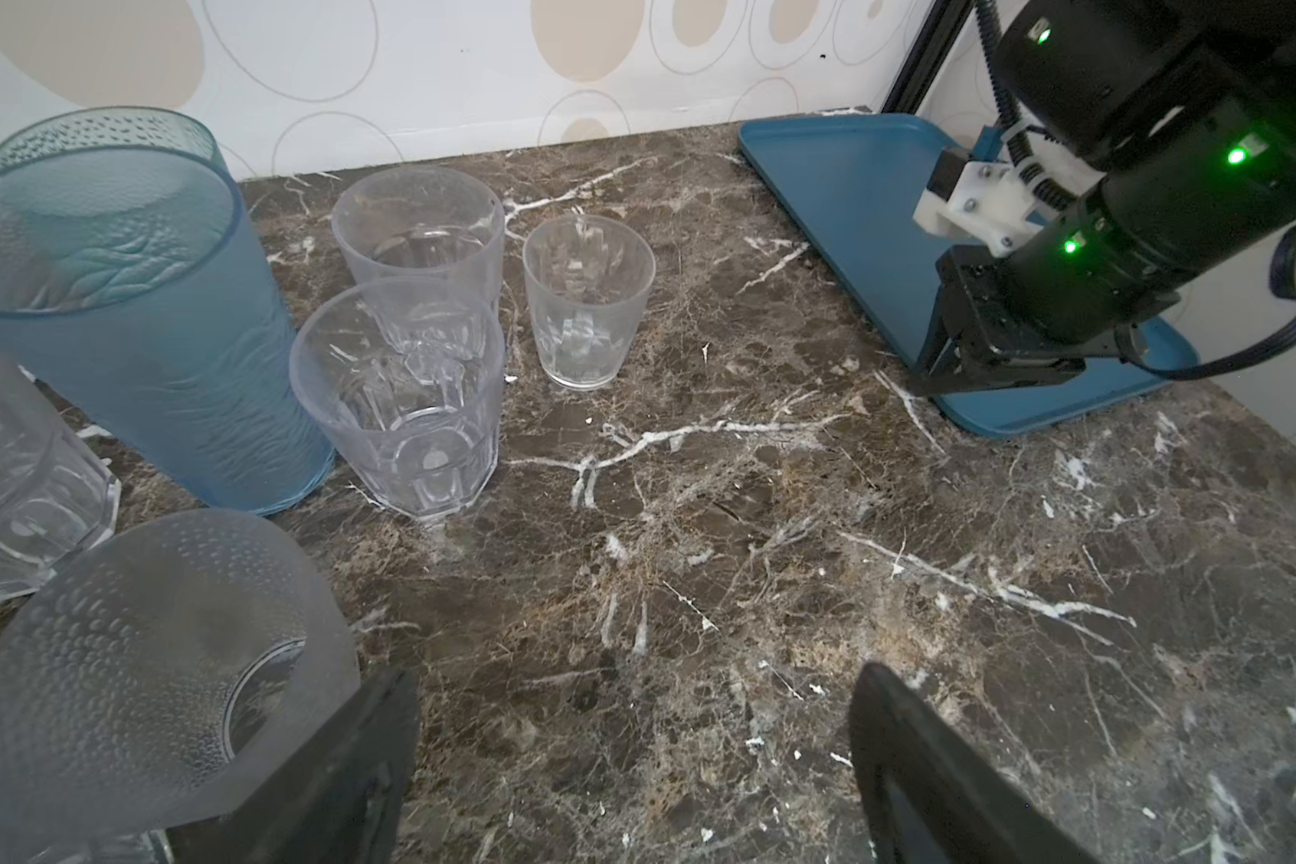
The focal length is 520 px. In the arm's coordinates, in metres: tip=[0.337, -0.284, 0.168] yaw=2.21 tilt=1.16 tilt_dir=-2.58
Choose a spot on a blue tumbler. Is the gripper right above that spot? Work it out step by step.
Blue tumbler: pixel (96, 256)
Where the gripper would land: (571, 780)
Gap right in the picture ≈ -0.201 m
Gap up in the picture ≈ 0.148 m
Picture right, in the arm's axes = (cos(yaw), sin(yaw)) = (cos(2.21), sin(2.21)) = (-0.597, 0.803)
Picture up, in the arm's axes = (-sin(yaw), cos(yaw)) = (-0.803, -0.597)
Move = gap right × picture right + gap up × picture up = -0.201 × (-0.597, 0.803) + 0.148 × (-0.803, -0.597) = (0.001, -0.250) m
New position = tip + move = (0.337, -0.284) + (0.001, -0.250) = (0.338, -0.534) m
Length of the move = √(0.001² + (-0.250)²) = 0.250 m
Lined up (within 0.02 m)? 0.250 ≥ 0.02, so no
